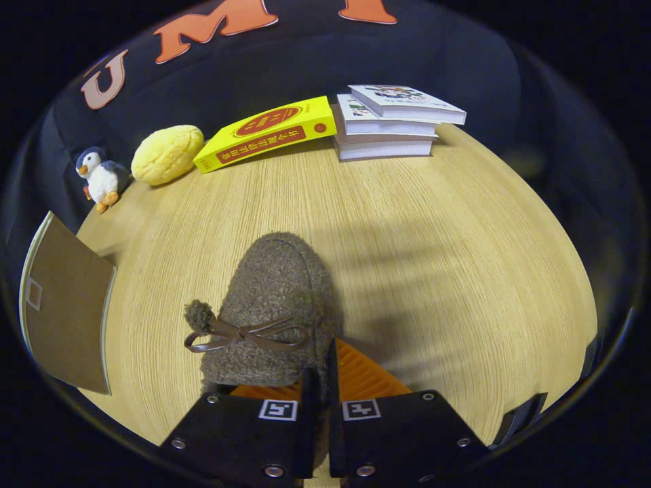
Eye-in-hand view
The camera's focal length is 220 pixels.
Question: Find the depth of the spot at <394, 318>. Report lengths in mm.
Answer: Roughly 171 mm.

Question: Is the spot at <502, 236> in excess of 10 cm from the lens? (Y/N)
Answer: Y

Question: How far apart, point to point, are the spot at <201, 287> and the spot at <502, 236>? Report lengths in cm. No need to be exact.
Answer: That's roughly 36 cm.

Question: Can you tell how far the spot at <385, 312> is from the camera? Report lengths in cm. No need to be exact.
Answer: The camera is 18 cm from the spot at <385, 312>.

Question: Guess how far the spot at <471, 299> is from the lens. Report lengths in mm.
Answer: Estimated at 170 mm.

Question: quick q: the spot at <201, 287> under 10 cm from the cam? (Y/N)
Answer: N

